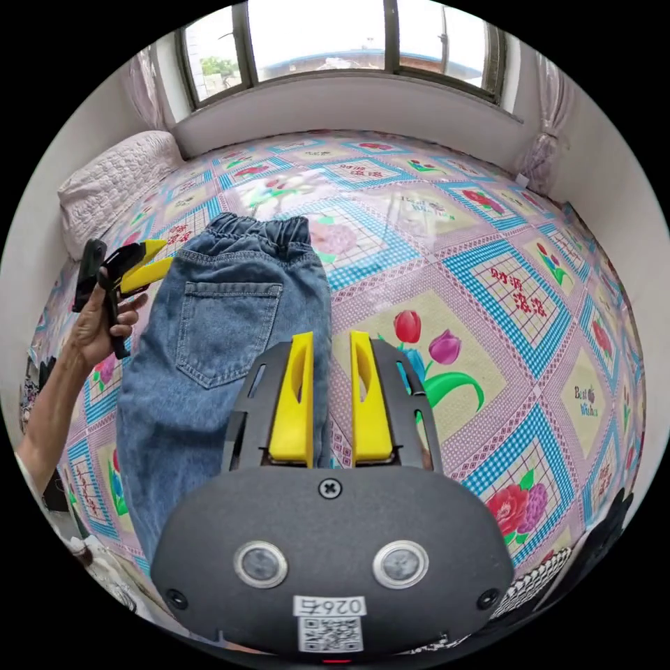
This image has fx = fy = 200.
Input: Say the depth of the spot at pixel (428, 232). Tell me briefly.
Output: Roughly 29.9 cm.
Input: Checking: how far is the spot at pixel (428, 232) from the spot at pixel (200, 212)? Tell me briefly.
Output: 54.4 cm or so.
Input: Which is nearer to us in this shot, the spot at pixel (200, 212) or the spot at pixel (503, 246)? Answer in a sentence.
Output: The spot at pixel (503, 246) is nearer the lens.
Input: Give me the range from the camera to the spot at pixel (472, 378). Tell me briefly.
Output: Close to 19.6 cm.
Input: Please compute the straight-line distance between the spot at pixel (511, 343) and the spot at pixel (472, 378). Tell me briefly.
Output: Approximately 9.7 cm.
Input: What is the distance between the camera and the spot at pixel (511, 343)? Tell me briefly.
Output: 21.0 cm from the camera.
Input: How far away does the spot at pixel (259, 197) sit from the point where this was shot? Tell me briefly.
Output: 37.3 cm.
